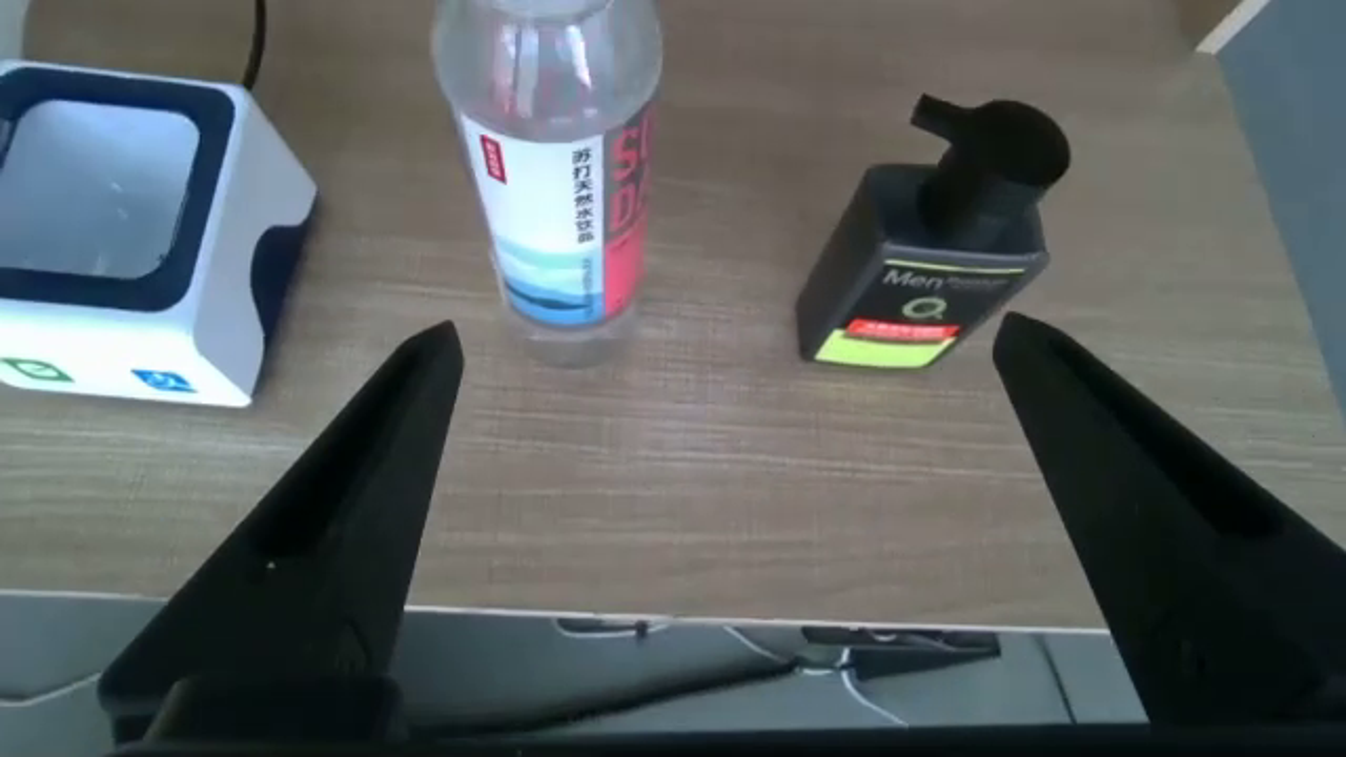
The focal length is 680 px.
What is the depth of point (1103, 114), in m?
0.403
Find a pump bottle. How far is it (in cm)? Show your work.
Location: (926, 242)
Edges: (852, 196), (1022, 289)
Span in the image = sqrt((1022 - 852)**2 + (289 - 196)**2) = 194 px
Physical span ~ 6.9 cm
Distance = focal length * physical span / span in the image = 680 * 6.9 / 194 = 24.2 cm
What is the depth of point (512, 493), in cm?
29.6
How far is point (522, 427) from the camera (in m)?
0.307
